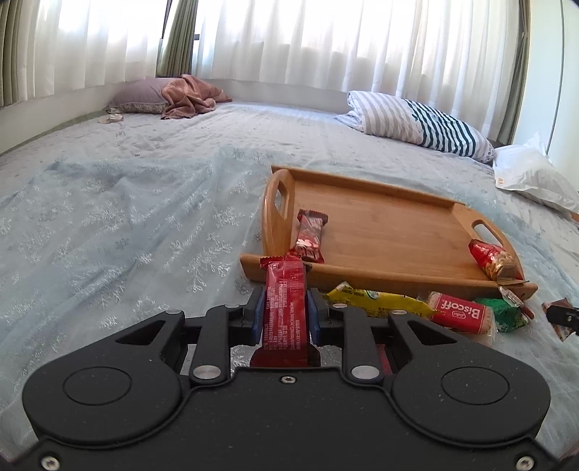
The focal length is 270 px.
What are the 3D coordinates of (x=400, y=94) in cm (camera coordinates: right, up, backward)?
(70.1, 83.8, -144.4)

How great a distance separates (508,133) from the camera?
138.2 centimetres

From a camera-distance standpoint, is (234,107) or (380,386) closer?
(380,386)

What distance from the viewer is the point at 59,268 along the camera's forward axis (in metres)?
0.189

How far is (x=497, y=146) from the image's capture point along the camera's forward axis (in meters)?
1.454

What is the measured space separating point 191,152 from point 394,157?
2.057 feet

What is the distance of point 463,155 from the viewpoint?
3.939ft

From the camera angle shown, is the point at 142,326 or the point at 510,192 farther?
the point at 510,192

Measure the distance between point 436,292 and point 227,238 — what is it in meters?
0.218

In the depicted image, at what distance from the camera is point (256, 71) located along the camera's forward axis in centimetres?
147.7

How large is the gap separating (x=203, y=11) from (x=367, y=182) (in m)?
1.643

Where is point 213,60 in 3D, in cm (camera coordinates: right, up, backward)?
(-47.5, 106.4, -142.8)

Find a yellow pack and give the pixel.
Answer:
[376,298]

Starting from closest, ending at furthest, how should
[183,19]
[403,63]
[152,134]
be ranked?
1. [152,134]
2. [183,19]
3. [403,63]

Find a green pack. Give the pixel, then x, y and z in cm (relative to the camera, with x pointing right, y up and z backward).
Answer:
(504,311), at (22.6, -8.6, -20.5)

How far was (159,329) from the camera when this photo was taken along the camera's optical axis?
8.3cm

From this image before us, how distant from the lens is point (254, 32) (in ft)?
4.405

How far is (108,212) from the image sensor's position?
28.8cm

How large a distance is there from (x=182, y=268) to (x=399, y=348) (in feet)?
0.649

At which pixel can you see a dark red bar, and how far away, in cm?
(309, 236), 27.8 cm

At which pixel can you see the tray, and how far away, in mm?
[380,225], 355 mm

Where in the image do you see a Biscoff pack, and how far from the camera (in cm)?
(461,315), 18.9 cm

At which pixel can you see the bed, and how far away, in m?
(126,217), 0.265 m
